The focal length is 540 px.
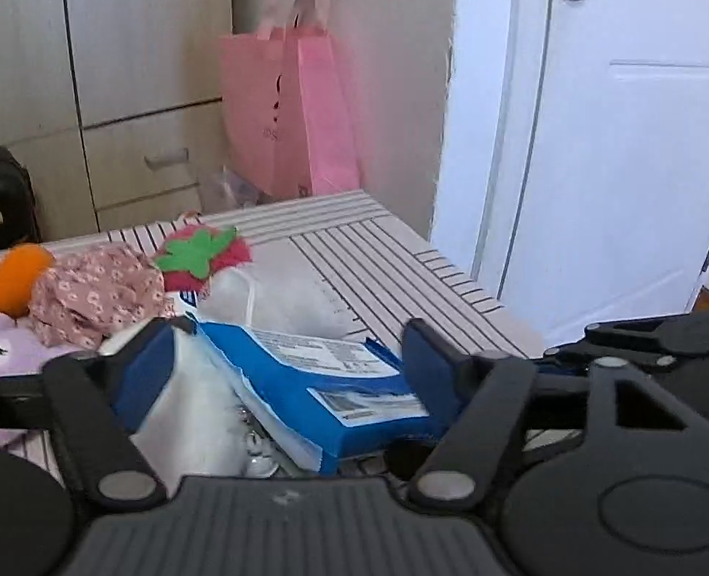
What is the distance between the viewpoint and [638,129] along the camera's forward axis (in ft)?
2.557

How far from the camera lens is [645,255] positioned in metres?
1.003

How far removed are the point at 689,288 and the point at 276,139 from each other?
1.116 metres

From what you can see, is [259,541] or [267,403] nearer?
[259,541]

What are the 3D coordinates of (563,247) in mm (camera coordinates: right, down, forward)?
(338, -55, 834)

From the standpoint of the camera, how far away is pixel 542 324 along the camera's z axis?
36.50 inches

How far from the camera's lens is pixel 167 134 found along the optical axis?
1064 millimetres

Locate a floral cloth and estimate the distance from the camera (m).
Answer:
(101, 290), 0.244 m

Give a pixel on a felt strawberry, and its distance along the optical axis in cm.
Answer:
(203,254), 31.4 cm

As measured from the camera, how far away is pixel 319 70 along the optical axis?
690mm

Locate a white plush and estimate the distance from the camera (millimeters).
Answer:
[196, 407], 183 millimeters

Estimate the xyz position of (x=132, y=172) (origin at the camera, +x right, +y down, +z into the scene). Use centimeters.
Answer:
(-46.6, -23.6, 106.0)

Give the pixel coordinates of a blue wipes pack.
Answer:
(312, 356)

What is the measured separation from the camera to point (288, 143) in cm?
77.6

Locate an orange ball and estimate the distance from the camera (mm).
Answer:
(21,279), 278 mm

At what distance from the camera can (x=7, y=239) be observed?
29.64 inches

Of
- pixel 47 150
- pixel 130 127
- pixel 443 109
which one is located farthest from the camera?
pixel 130 127

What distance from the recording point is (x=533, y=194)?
2.393 ft

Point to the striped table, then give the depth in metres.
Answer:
[392, 254], 0.394 metres

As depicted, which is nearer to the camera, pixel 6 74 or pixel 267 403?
pixel 267 403

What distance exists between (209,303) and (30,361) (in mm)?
94

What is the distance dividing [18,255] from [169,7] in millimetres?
839

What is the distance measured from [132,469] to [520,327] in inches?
11.84
